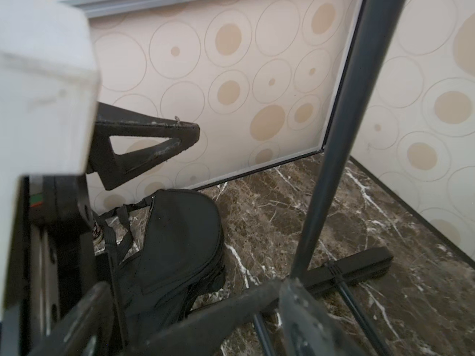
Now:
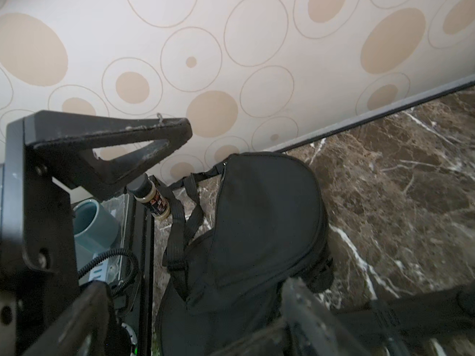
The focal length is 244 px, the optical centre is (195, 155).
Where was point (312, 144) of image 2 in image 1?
[218, 186]
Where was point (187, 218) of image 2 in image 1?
[118, 243]
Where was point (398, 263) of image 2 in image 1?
[263, 267]
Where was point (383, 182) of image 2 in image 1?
[259, 214]
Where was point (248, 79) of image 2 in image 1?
hidden
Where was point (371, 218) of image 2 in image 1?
[250, 238]
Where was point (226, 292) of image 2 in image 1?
[150, 297]
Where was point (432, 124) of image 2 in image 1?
[288, 177]
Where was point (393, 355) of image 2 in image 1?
[253, 321]
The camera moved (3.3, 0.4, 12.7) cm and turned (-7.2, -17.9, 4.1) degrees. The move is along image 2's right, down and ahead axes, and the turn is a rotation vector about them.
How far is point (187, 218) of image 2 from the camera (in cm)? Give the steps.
Same point in image 1: (118, 243)
Lens distortion: small, but non-square pixels can throw off triangulation
Estimated depth ≈ 46.6 cm
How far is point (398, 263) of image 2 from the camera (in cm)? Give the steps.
Same point in image 1: (263, 267)
Lens distortion: small, but non-square pixels can throw off triangulation
Estimated depth ≈ 30.8 cm
